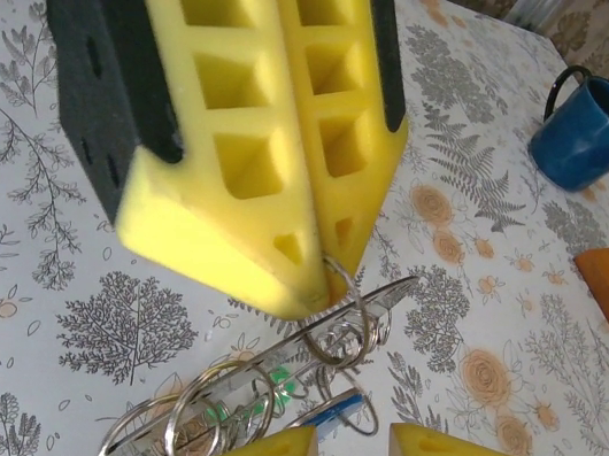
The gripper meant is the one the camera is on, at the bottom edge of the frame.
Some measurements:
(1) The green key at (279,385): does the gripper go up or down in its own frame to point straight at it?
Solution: Shift down.
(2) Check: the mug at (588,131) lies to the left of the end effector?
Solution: no
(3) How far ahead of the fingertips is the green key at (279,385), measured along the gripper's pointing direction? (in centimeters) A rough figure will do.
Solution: Around 12 cm forward.
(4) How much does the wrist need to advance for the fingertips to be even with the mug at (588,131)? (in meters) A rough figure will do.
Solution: 0.37 m ahead.
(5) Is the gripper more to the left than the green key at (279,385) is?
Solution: no
